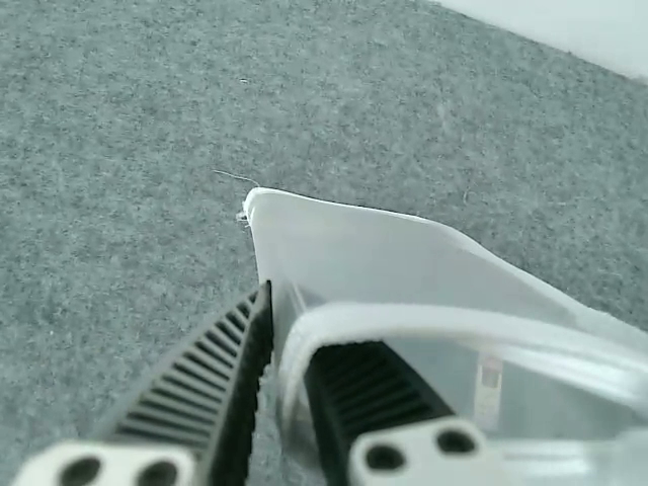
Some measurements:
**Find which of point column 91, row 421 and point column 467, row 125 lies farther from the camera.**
point column 467, row 125

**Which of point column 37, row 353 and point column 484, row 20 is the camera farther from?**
point column 484, row 20

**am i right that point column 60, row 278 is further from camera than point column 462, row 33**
no

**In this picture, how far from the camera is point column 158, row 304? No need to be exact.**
29 cm

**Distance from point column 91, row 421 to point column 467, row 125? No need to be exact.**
36 cm

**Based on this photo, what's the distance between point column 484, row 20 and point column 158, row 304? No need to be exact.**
43 cm

